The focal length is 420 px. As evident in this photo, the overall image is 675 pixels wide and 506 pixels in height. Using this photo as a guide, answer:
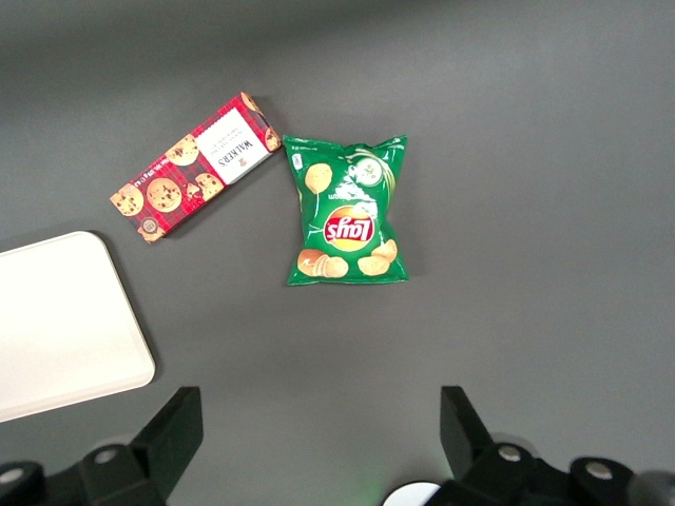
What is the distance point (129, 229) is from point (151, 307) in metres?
0.115

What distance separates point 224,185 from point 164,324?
0.772 feet

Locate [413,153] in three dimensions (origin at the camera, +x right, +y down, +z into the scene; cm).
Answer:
(9.0, -12.4, 53.6)

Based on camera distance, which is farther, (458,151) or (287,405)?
(287,405)

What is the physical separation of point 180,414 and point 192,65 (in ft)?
1.644

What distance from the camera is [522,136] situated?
527 millimetres

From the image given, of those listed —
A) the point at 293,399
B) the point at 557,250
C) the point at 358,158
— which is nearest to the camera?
the point at 358,158

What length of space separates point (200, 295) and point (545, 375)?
50.9 centimetres

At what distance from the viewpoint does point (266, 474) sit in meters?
0.662

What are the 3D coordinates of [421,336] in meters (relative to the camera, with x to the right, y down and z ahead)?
(0.110, 0.124, 0.595)

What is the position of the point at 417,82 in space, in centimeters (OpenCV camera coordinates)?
(9.0, -20.6, 51.7)

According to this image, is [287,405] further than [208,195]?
Yes

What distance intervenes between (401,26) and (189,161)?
0.987 feet

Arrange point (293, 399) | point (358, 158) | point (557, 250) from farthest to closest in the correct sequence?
point (293, 399) → point (557, 250) → point (358, 158)

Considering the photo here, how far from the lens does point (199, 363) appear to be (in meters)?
0.616

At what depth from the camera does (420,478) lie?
66.1cm

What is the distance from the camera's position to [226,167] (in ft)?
1.659

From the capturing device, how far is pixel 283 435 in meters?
0.643

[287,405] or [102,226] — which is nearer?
[102,226]

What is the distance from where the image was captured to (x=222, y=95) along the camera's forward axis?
52.8cm

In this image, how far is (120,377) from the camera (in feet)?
2.060

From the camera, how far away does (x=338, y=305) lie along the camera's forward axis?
58.7 cm

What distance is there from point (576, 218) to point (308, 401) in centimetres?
45.3
